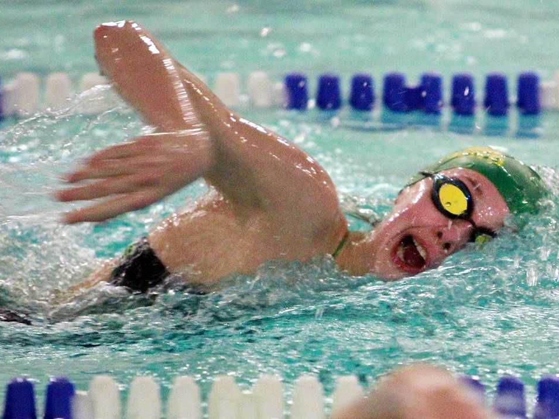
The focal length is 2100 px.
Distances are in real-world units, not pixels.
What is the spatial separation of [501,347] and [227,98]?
17.9 feet

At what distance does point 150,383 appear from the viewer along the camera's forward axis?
14.0 feet

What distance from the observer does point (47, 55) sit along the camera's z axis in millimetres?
12137

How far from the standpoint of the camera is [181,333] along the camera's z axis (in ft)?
16.0

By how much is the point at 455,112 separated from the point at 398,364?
18.1ft

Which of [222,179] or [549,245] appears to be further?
[549,245]

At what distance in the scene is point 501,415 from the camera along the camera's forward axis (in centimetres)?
427

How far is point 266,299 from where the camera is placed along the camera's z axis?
5.06 meters

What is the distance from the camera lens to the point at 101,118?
508 centimetres

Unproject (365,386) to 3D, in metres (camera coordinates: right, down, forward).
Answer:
(0.18, 0.37, 4.44)

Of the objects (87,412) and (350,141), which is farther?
(350,141)

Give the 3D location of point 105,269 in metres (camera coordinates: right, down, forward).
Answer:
(-0.44, 0.15, 5.32)

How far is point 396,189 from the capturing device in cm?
801

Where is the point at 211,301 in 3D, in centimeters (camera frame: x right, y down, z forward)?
(-16, 22, 500)

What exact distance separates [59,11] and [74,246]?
7.96 meters

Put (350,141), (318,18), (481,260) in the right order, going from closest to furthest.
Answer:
(481,260)
(350,141)
(318,18)

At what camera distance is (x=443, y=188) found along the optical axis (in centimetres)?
513

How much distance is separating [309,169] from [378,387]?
297cm

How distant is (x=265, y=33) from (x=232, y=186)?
845 cm

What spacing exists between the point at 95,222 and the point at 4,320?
1.16 meters

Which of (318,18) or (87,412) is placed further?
(318,18)

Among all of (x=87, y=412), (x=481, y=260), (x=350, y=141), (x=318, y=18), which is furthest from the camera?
(x=318, y=18)

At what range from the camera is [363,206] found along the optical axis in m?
6.58
